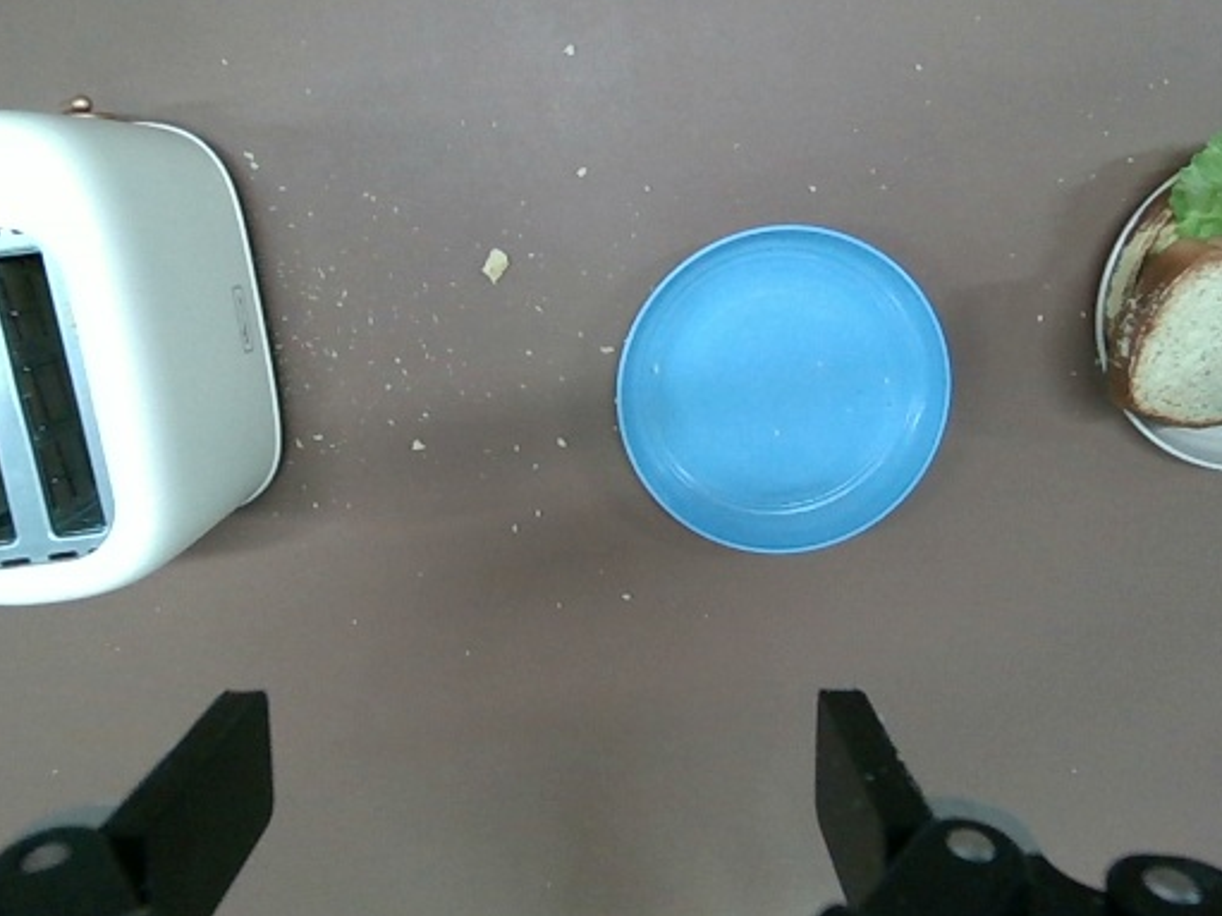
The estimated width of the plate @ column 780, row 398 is 19.8 centimeters.
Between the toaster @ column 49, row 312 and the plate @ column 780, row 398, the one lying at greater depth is the plate.
